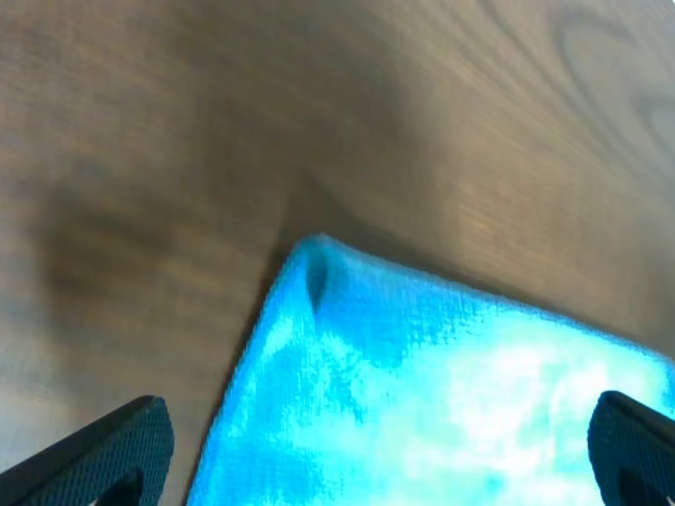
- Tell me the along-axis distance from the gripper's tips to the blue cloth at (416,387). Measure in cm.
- 8.2 centimetres
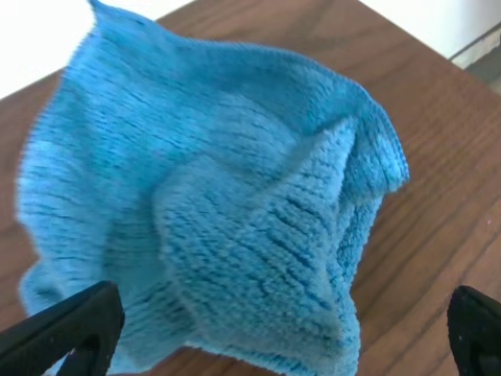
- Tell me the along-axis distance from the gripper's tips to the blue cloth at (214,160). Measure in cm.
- 7.6 centimetres
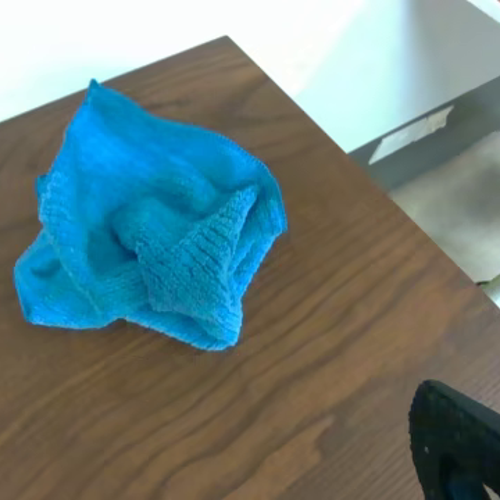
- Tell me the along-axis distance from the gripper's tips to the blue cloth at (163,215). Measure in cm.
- 20.1 centimetres
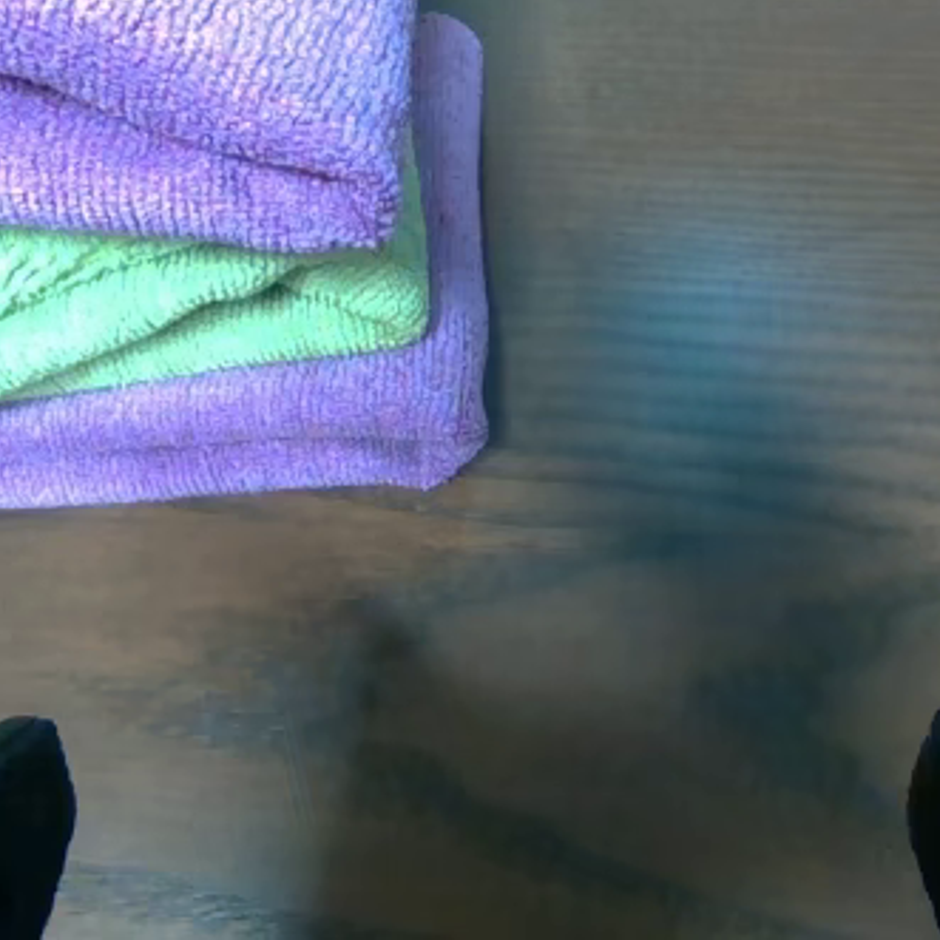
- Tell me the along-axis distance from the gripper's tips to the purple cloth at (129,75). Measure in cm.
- 5.6 centimetres
